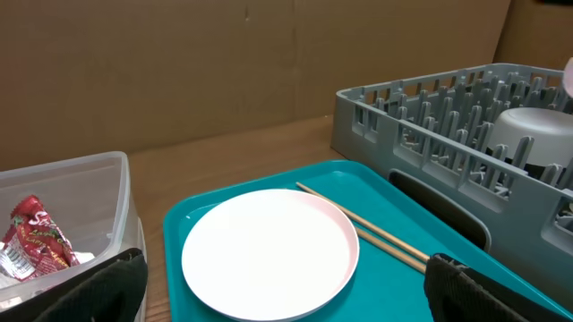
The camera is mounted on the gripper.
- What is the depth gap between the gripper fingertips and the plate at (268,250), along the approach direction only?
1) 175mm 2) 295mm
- 1
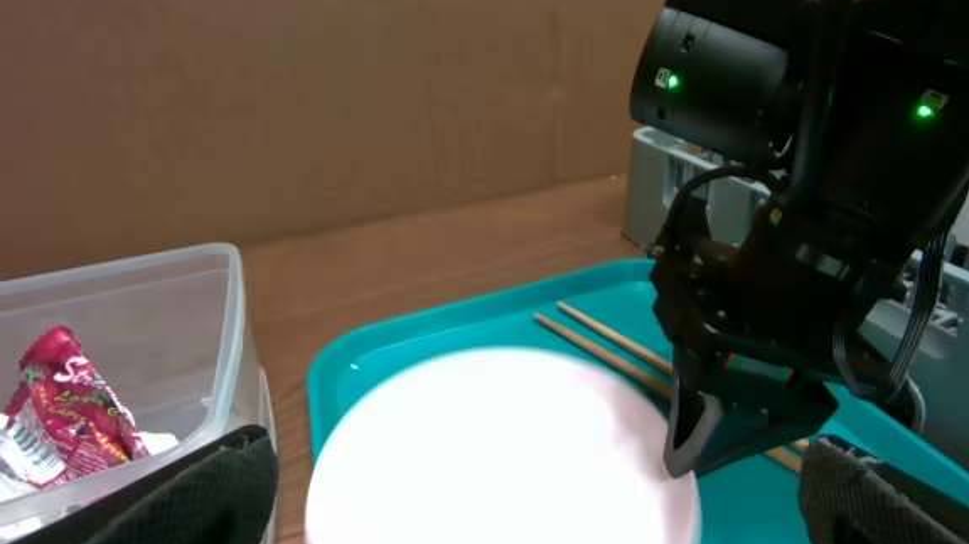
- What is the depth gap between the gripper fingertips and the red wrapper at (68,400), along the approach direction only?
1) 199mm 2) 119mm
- 2
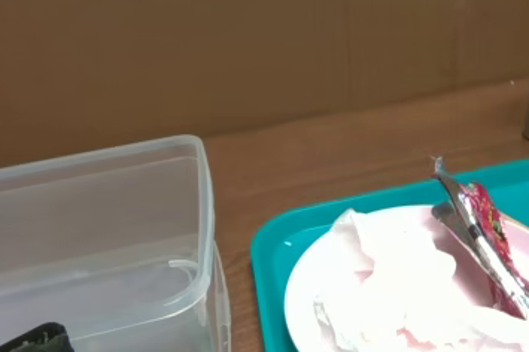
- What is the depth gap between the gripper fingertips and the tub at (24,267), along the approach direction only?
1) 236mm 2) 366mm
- 1
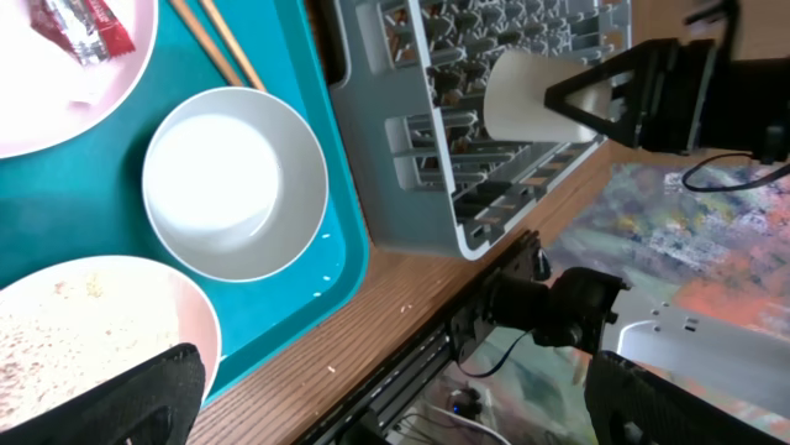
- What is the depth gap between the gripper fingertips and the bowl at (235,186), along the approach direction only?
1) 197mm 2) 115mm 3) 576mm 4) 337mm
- 1
